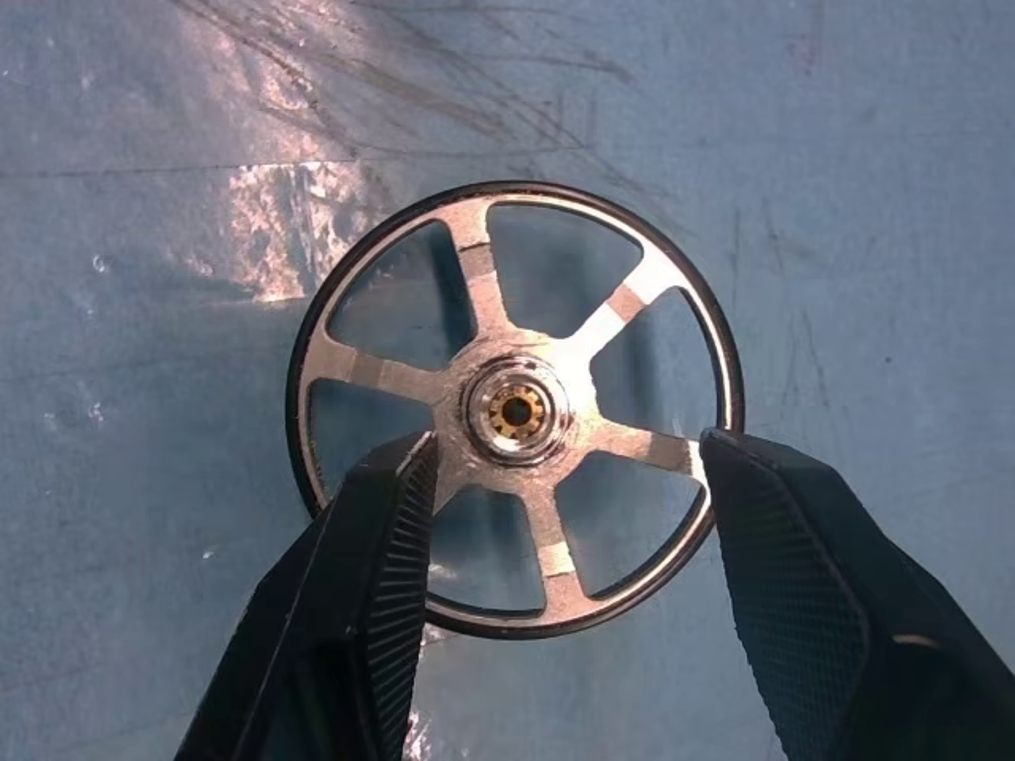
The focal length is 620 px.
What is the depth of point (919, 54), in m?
0.178
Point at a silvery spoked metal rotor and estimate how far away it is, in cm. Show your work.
Position in the image: (519, 420)
Edges: (352, 250), (689, 556)
Apparent size = √((689 - 352)² + (556 - 250)²) = 455 px
Real size ≈ 8.7 cm
Depth = focal length × real size / apparent size = 620 × 8.7 / 455 = 11.9 cm
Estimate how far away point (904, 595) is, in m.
0.062
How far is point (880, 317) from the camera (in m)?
0.179
